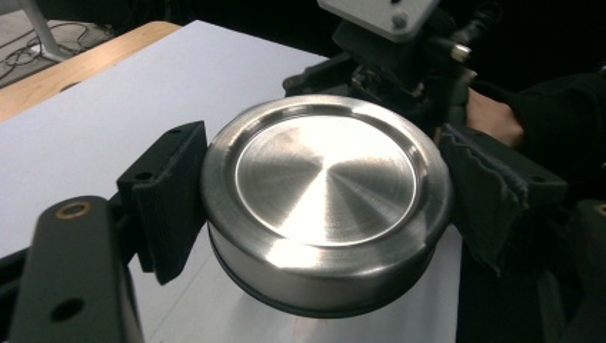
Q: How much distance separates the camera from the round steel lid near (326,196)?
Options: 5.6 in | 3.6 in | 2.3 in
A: 3.6 in
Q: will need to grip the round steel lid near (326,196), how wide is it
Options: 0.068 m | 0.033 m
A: 0.068 m
